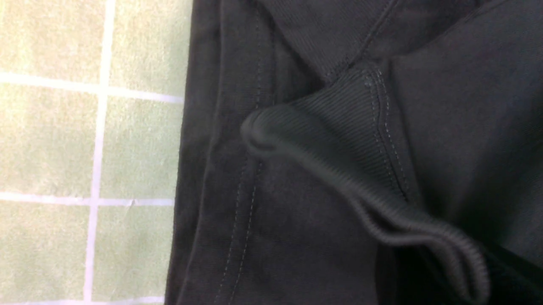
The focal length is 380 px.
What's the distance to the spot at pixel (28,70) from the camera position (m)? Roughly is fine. Depth: 0.13 meters.
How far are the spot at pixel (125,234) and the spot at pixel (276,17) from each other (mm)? Around 99 millimeters.
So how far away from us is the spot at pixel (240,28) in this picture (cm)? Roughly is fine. Around 13 centimeters.
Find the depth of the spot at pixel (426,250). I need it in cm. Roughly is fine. Close to 10 centimeters.
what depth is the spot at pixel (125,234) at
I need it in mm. 148 millimeters or so.
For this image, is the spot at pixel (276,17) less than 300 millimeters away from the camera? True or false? true
